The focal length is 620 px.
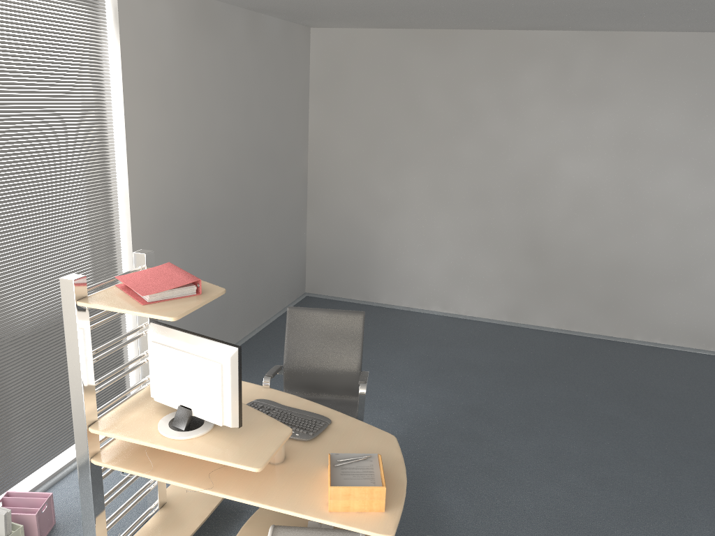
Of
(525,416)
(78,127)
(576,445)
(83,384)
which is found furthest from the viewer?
(525,416)

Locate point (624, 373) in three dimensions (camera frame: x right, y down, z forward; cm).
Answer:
(242, 95, 562)

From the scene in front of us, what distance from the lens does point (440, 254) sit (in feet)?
22.2

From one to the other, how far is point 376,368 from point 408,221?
76.5 inches

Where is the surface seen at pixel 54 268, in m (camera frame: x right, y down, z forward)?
(-1.78, 0.00, 3.65)

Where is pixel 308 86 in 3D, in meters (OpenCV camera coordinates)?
(-0.53, -1.96, 6.71)

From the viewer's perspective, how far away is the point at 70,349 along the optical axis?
103 inches

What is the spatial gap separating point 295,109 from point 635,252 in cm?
373

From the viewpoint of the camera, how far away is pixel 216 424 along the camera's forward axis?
267 cm

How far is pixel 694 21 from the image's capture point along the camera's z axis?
4825 millimetres

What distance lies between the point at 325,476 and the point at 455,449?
1.82m

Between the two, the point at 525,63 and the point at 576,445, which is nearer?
the point at 576,445

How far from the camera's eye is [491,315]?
6.75m

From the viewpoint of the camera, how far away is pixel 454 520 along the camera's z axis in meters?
3.57

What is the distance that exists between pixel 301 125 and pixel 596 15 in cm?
313

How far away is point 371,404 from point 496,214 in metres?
2.65

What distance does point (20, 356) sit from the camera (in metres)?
3.49

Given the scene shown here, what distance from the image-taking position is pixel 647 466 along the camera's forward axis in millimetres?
4178

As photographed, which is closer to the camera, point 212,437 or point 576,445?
point 212,437

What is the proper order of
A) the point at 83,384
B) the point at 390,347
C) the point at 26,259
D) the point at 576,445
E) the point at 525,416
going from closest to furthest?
the point at 83,384 → the point at 26,259 → the point at 576,445 → the point at 525,416 → the point at 390,347

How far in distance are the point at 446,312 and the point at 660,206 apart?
2401 millimetres

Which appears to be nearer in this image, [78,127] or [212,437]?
[212,437]

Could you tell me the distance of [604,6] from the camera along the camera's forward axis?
14.1 ft
